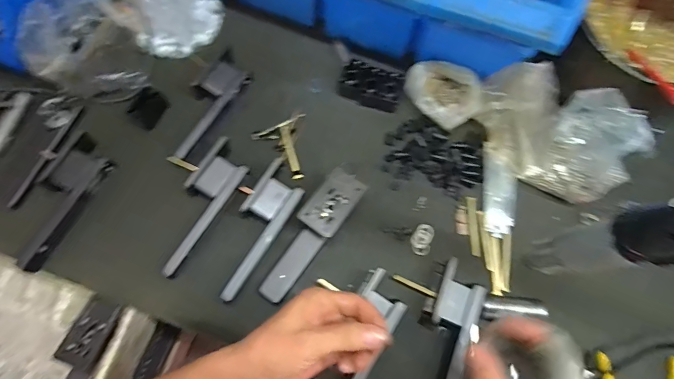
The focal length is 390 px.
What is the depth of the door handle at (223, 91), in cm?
56.1
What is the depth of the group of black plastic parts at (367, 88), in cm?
57.9
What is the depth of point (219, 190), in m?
0.49
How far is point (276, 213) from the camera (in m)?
0.48
